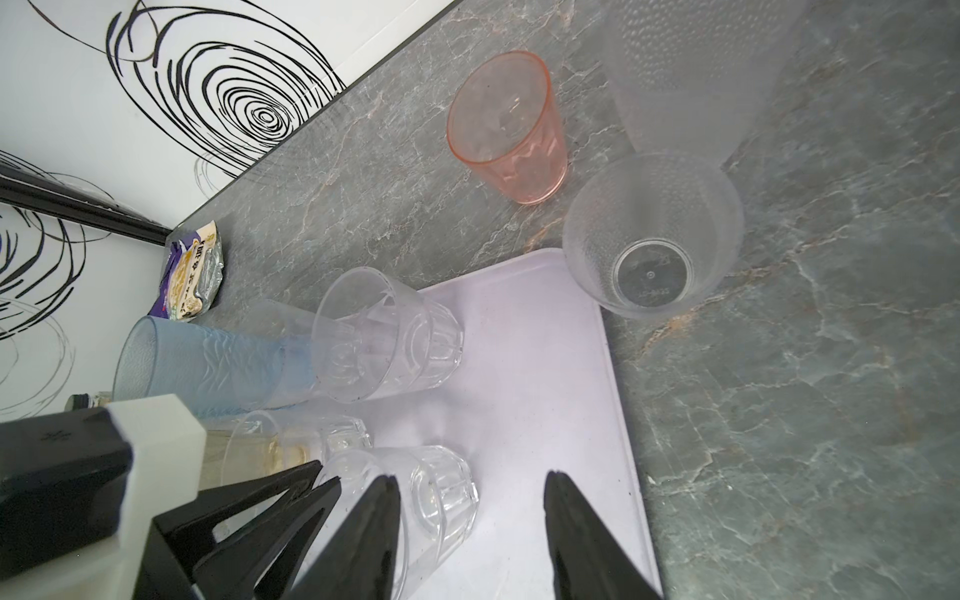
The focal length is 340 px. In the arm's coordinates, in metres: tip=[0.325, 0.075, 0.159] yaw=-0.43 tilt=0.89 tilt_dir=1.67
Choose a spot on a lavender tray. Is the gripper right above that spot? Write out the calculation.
Lavender tray: at (544, 364)
Going straight down, the gripper lands at: (591, 440)
Gap right in the image ≈ -0.028 m
Gap up in the image ≈ 0.047 m
Image right, in the arm's axes = (cos(yaw), sin(yaw)) = (cos(-0.43), sin(-0.43)) = (0.909, -0.417)
Image up, in the arm's axes = (-sin(yaw), cos(yaw)) = (0.417, 0.909)
Move = gap right * image right + gap up * image up = -0.028 * (0.909, -0.417) + 0.047 * (0.417, 0.909) = (-0.006, 0.054) m
Target = tip + move = (0.325, 0.075) + (-0.006, 0.054) = (0.319, 0.129) m
Length of the move = sqrt((-0.006)^2 + 0.054^2) = 0.054 m
Lined up (within 0.02 m)? 0.054 >= 0.02, so no
